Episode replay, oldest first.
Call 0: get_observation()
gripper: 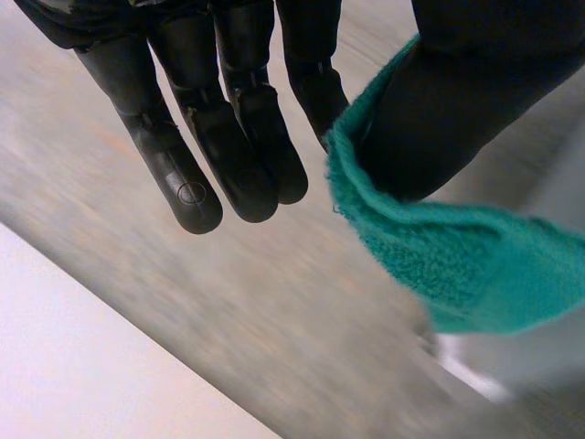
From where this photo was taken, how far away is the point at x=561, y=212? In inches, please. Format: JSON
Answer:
{"value_in": 17.0}
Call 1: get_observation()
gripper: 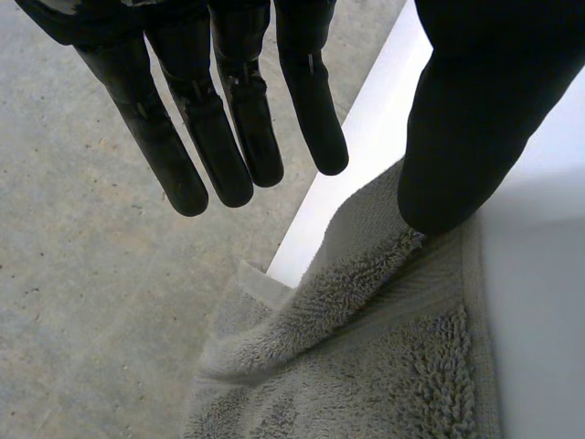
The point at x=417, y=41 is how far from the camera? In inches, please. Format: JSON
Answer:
{"value_in": 14.2}
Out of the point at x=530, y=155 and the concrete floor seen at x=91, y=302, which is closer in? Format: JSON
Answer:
{"value": "point at x=530, y=155"}
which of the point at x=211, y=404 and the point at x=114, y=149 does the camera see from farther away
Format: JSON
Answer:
{"value": "point at x=114, y=149"}
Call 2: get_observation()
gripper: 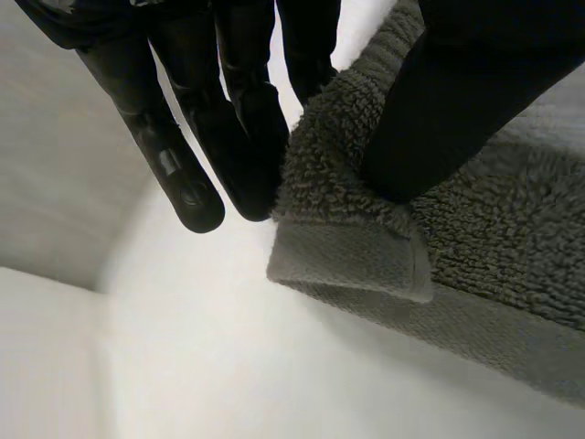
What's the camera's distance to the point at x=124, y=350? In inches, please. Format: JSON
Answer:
{"value_in": 15.9}
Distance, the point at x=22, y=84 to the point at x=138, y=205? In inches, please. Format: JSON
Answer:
{"value_in": 9.2}
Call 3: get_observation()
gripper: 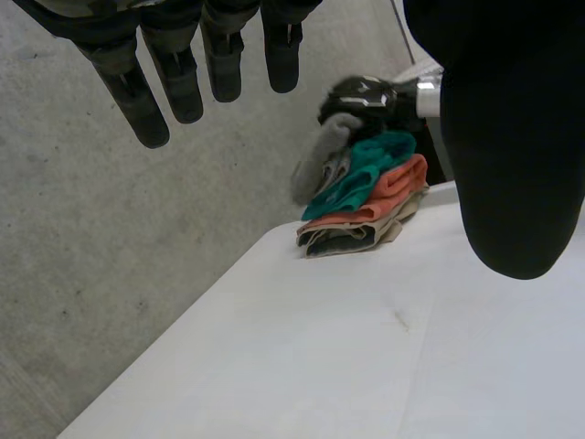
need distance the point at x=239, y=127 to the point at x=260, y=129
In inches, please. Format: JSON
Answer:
{"value_in": 3.6}
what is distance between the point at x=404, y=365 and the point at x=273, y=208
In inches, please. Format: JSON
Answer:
{"value_in": 29.8}
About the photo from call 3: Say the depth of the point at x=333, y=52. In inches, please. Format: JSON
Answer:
{"value_in": 62.3}
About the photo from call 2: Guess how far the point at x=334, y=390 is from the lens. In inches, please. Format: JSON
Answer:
{"value_in": 7.3}
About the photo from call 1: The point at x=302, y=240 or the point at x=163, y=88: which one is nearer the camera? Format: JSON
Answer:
{"value": "point at x=302, y=240"}
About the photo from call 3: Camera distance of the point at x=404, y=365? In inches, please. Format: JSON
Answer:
{"value_in": 14.6}
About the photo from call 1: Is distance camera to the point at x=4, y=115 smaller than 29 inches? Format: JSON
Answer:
{"value": true}
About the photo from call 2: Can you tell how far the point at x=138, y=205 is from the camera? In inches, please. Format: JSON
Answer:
{"value_in": 24.6}
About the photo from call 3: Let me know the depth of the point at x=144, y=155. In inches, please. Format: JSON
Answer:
{"value_in": 30.7}
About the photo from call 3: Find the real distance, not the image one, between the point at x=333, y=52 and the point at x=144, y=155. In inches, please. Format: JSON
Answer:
{"value_in": 44.2}
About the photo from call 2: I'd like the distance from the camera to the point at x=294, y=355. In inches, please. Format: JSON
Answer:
{"value_in": 8.5}
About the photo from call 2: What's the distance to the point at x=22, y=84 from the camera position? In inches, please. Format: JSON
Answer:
{"value_in": 19.5}
